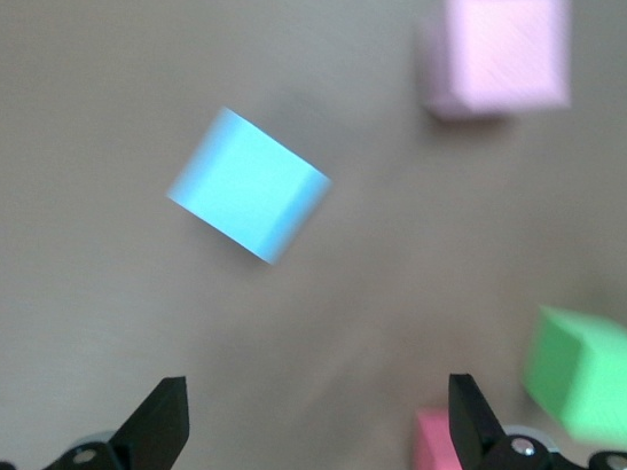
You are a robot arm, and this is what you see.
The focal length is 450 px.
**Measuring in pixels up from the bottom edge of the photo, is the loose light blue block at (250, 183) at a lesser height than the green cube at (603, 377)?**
no

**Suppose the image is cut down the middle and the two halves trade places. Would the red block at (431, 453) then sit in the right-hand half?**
no

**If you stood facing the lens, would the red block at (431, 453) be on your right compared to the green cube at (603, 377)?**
yes

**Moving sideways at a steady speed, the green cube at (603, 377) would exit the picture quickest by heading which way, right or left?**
right

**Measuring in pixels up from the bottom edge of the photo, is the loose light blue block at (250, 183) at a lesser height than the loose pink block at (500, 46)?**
yes

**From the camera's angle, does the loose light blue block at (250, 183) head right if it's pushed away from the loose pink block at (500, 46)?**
no

